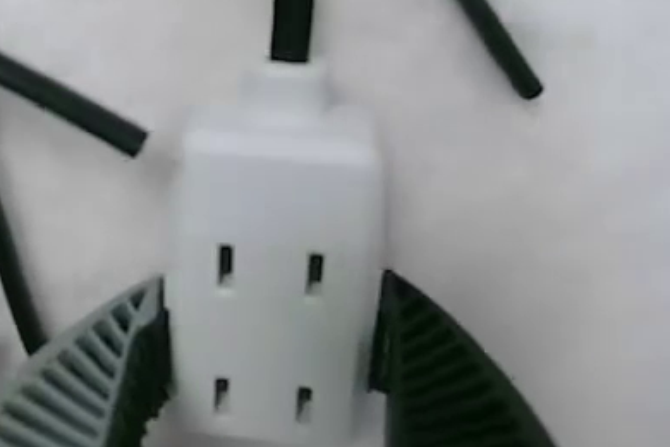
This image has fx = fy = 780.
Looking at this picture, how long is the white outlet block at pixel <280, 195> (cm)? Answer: around 5.5 centimetres
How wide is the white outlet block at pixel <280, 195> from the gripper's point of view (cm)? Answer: around 2.8 centimetres
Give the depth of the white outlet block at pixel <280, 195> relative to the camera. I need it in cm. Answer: around 10.2 centimetres
